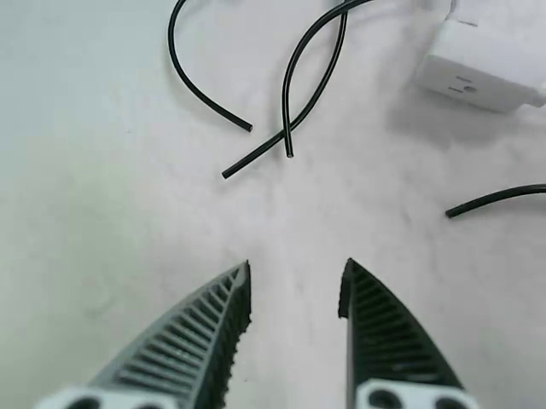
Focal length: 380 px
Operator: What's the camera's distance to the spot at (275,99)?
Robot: 21.1 cm
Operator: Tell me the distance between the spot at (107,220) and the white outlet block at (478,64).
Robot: 19.7 cm
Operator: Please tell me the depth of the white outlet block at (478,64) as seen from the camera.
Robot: 16.2 cm
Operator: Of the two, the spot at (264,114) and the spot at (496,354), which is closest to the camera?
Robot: the spot at (496,354)
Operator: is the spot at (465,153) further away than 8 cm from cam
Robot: yep
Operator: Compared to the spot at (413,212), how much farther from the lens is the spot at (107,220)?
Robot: 3.2 cm
